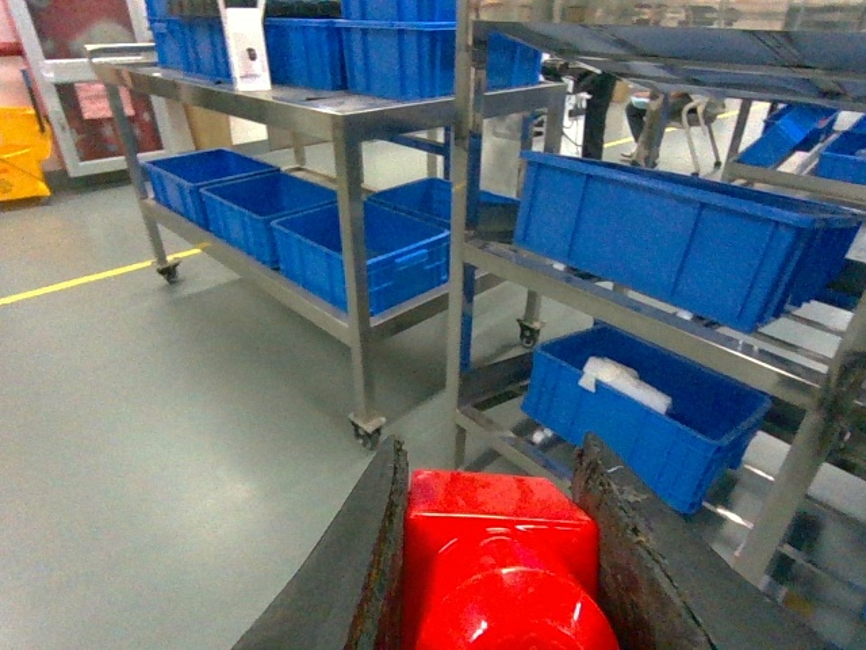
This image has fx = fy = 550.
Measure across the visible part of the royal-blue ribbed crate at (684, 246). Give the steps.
Real size ≈ 57.0 cm
Endpoints: (520, 213), (833, 277)
Size in pixels = √((833 − 520)² + (277 − 213)²) = 319 px
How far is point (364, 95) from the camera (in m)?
1.427
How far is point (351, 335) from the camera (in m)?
1.363
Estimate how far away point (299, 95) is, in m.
1.381
